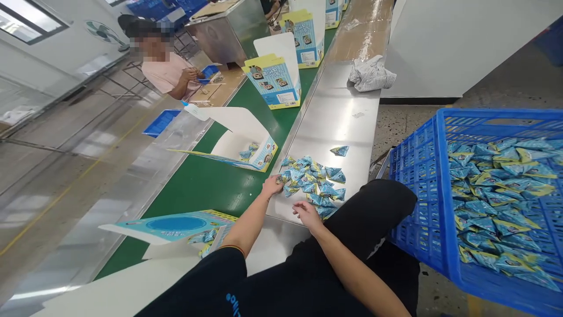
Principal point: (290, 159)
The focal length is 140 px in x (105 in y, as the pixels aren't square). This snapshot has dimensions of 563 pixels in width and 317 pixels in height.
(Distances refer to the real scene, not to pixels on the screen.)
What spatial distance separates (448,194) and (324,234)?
358 millimetres

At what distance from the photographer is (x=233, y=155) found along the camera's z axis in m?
0.747

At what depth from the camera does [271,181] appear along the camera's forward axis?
0.572 m

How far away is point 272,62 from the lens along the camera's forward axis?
0.595 m

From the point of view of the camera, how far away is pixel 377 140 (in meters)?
1.434

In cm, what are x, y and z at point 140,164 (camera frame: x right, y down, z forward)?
(-110.7, 5.0, 101.9)

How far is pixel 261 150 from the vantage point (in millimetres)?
595

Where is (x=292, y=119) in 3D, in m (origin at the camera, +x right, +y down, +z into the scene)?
(0.020, -0.332, 0.864)

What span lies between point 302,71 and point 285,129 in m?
0.652

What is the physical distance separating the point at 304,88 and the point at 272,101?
0.306 metres

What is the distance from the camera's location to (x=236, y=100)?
1083 mm

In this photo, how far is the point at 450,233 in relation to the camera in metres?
0.332

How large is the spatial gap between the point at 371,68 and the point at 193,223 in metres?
1.232

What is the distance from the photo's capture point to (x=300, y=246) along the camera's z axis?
458 millimetres

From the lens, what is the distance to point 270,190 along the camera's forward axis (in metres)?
0.518

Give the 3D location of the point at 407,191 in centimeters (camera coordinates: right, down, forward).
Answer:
(30.3, 11.0, 35.2)
